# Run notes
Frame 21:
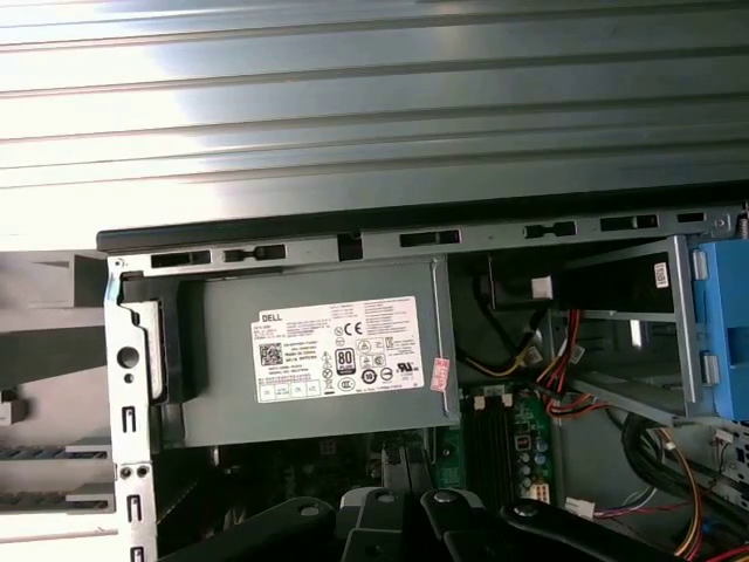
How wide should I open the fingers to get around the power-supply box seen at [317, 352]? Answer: 7.7 cm
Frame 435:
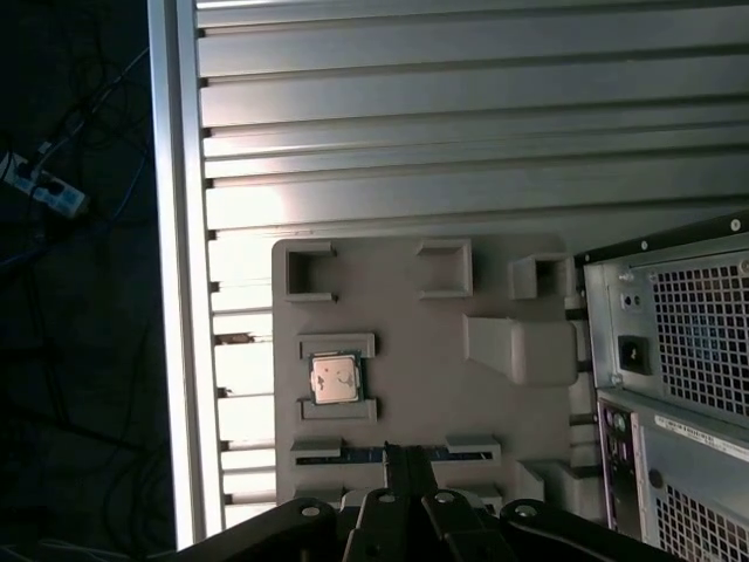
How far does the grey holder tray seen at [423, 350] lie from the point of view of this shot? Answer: 34.3 cm
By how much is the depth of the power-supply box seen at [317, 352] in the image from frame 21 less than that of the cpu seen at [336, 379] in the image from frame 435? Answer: 11.3 cm
